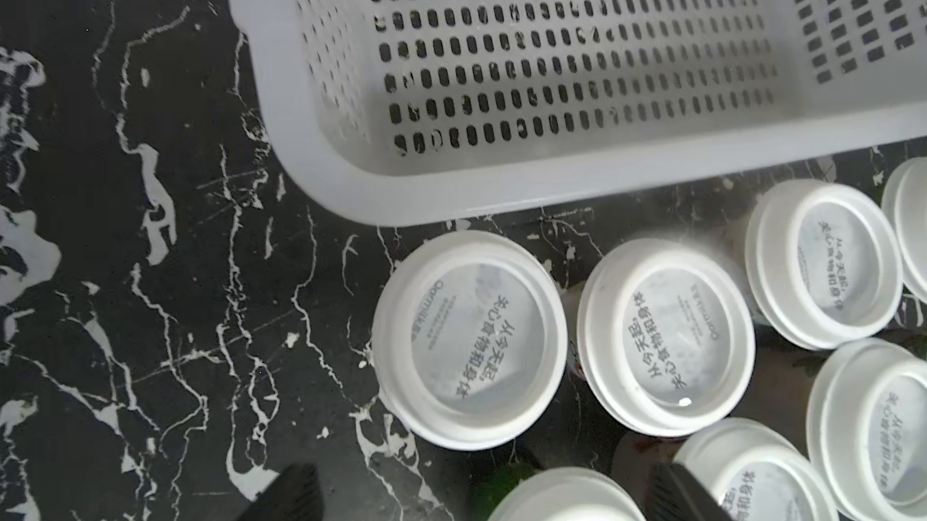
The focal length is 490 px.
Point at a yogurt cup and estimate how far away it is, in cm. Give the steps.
Location: (467, 319)
Endpoints: (373, 344), (565, 336)
Size in pixels = sqrt((565 - 373)^2 + (344 - 336)^2) = 192 px
Actual size ≈ 6.8 cm
Distance from the camera = focal length * actual size / size in pixels = 490 * 6.8 / 192 = 17.4 cm
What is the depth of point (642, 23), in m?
0.292
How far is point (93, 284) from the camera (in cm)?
20.8
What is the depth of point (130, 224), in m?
0.215
